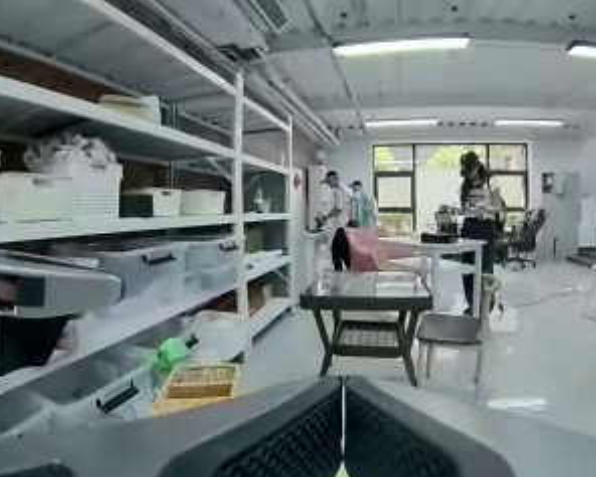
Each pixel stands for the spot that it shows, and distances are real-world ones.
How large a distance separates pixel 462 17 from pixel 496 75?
1.407 metres

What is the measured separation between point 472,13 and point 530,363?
302.8 centimetres

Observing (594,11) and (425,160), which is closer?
(594,11)

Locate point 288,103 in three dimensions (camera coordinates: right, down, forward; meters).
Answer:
(-0.151, -1.778, 3.869)

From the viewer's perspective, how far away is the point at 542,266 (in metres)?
4.320

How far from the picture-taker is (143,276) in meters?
1.287

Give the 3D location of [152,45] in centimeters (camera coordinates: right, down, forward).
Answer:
(-72.7, -91.5, 129.4)

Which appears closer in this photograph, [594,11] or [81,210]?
[81,210]

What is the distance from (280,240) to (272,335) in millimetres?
923

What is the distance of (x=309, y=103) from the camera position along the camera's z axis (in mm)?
4742

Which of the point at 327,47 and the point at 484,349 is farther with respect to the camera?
the point at 327,47

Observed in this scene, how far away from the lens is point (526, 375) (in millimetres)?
1496

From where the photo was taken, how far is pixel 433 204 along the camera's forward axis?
198.72 inches

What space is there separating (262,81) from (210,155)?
177.2 cm

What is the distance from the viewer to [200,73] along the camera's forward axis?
5.459 ft

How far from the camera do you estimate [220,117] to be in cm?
258.1

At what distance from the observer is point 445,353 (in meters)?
1.963

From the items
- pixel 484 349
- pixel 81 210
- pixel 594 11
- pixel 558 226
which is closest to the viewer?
pixel 81 210

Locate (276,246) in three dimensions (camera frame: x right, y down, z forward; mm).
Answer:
(-210, 79, 3018)

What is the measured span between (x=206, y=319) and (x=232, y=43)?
7.637 ft

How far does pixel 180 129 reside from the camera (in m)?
2.386

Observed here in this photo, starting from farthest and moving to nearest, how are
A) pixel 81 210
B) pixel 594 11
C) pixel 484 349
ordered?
pixel 594 11 → pixel 484 349 → pixel 81 210

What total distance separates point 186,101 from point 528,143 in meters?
5.457
